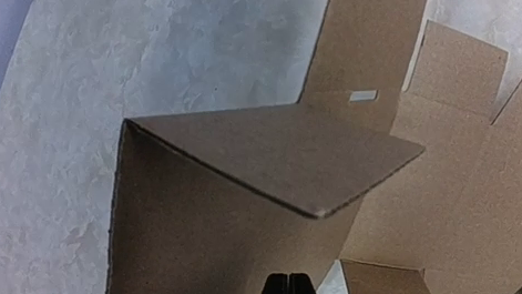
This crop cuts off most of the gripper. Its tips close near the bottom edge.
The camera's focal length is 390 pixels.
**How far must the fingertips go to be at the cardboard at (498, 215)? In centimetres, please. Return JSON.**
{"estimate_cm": 19.0}

